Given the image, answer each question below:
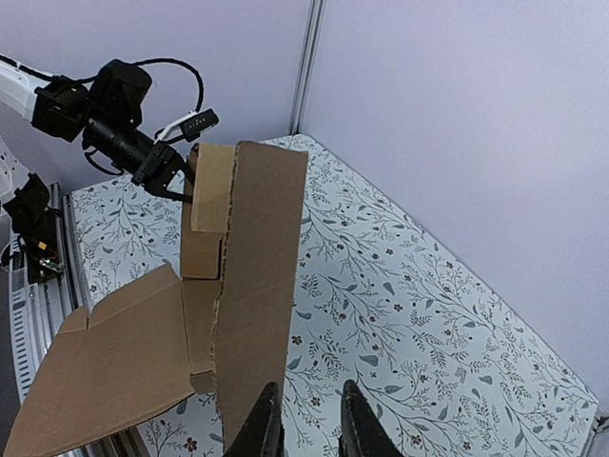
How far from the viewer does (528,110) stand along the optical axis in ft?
1.53

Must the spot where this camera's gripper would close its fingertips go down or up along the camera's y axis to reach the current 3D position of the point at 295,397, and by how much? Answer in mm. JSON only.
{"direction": "down", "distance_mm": 190}

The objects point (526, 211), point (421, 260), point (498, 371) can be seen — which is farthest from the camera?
point (421, 260)

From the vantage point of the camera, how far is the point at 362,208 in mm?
765

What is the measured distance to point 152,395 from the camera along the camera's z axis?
256mm

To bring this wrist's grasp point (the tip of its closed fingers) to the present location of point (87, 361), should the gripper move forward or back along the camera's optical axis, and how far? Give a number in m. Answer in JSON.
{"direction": "forward", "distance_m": 0.207}

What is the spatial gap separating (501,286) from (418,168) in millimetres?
330

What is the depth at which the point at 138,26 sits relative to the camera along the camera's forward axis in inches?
21.98

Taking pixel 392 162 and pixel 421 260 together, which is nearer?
pixel 421 260

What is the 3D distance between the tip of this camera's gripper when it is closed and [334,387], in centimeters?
39.5

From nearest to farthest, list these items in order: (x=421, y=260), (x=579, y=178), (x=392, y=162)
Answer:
(x=579, y=178), (x=421, y=260), (x=392, y=162)

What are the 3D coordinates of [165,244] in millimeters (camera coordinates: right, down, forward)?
(-270, 34, 584)

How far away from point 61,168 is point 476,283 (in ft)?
3.35

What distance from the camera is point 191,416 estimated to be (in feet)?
1.21

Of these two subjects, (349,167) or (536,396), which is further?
(349,167)

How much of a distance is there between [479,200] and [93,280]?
2.509ft

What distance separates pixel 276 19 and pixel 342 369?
0.83 meters

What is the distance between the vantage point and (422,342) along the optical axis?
51.7cm

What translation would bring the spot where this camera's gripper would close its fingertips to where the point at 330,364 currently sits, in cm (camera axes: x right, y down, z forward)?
(3.7, 15.8, 37.3)

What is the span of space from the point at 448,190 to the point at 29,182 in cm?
83.5

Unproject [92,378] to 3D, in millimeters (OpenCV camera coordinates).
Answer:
(-232, 165, 274)

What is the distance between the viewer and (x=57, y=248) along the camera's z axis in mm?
513

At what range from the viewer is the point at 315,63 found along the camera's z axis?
0.87 m

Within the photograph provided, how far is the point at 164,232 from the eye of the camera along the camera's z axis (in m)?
0.60

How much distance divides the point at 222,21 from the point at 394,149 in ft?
1.75

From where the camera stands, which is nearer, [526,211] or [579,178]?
[579,178]

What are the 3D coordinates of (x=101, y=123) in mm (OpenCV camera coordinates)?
(-270, -136, 356)
